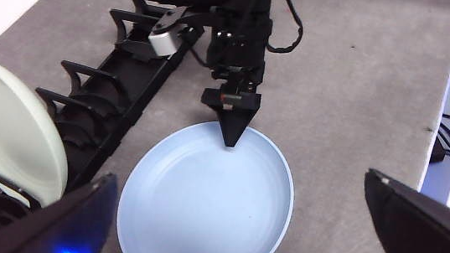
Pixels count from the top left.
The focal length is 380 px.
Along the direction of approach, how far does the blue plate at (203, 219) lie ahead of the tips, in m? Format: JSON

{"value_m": 0.245}

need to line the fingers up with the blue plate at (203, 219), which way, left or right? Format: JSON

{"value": "left"}

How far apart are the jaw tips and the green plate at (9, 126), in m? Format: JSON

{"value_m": 0.434}

